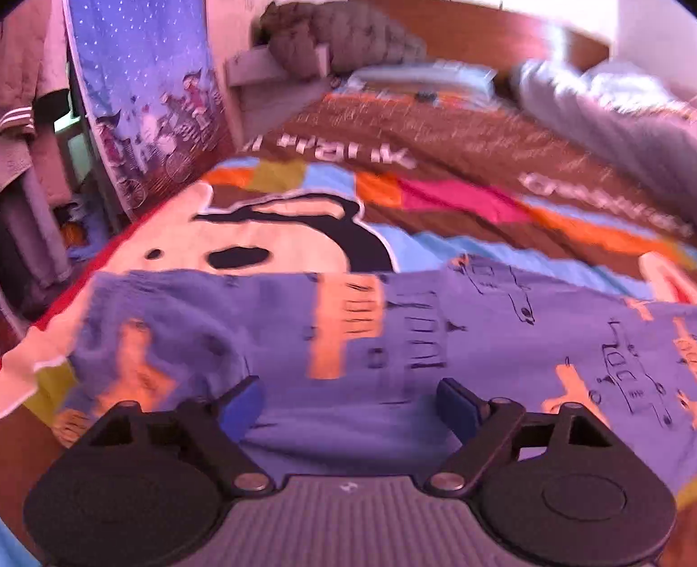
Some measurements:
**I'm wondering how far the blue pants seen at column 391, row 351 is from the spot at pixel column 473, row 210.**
About 22.6 centimetres

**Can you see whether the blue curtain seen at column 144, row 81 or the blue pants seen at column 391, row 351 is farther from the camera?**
The blue curtain

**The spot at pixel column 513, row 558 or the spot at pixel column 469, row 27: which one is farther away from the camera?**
The spot at pixel column 469, row 27

